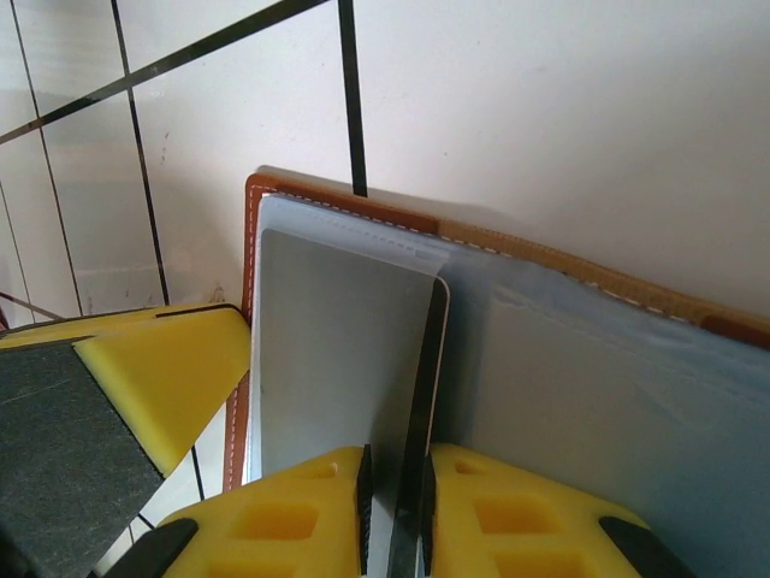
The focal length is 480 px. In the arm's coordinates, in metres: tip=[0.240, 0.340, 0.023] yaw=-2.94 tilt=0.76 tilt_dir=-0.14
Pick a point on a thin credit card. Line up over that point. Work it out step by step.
Thin credit card: at (421, 385)
Going straight down, the gripper lands at: (400, 465)
Gap right in the picture: about 0.004 m
Gap up in the picture: about 0.016 m
Picture right, in the arm's axes = (cos(yaw), sin(yaw)) = (cos(-2.94), sin(-2.94)) = (-0.980, -0.200)
Picture up, in the arm's axes = (-sin(yaw), cos(yaw)) = (0.200, -0.980)
Move = gap right * picture right + gap up * picture up = 0.004 * (-0.980, -0.200) + 0.016 * (0.200, -0.980) = (-0.001, -0.016) m
Goal = tip + move = (0.240, 0.340) + (-0.001, -0.016) = (0.239, 0.324) m
Length of the move = sqrt((-0.001)^2 + (-0.016)^2) = 0.016 m
Already lined up (within 0.02 m)? 0.016 < 0.02, so yes
